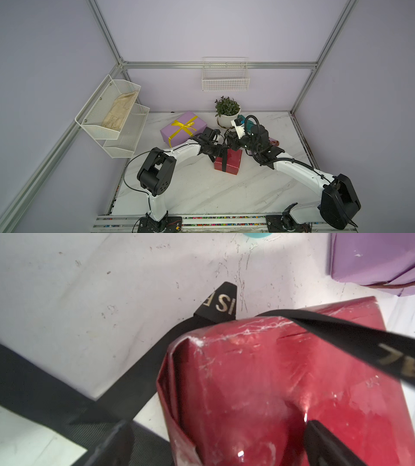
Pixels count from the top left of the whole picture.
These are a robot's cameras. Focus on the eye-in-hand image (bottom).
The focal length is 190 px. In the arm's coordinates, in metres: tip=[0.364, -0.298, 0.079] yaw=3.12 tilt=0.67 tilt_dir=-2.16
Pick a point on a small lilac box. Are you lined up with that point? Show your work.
Small lilac box: pixel (397, 237)
Spot straight below the gripper: (222, 431)
Error right in the image ~ 0.158 m
Error up in the image ~ 0.121 m
Image right, in the arm's axes = (cos(yaw), sin(yaw)) = (cos(3.12), sin(3.12)) = (-1.000, 0.022)
Image up, in the arm's axes = (-sin(yaw), cos(yaw)) = (-0.022, -1.000)
Move = error right * image right + error up * image up = 0.158 * (-1.000, 0.022) + 0.121 * (-0.022, -1.000) = (-0.161, -0.118) m
New position = tip + move = (0.364, -0.298) + (-0.161, -0.118) = (0.203, -0.416) m
Distance to move = sqrt((-0.161)**2 + (-0.118)**2) = 0.200 m
Lined up (within 0.02 m)? 0.200 >= 0.02, so no
